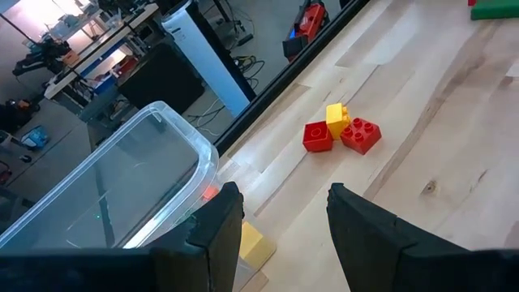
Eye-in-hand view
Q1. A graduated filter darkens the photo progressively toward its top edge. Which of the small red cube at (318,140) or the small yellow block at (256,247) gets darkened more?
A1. the small red cube

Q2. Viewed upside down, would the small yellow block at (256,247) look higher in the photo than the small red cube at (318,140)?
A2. yes

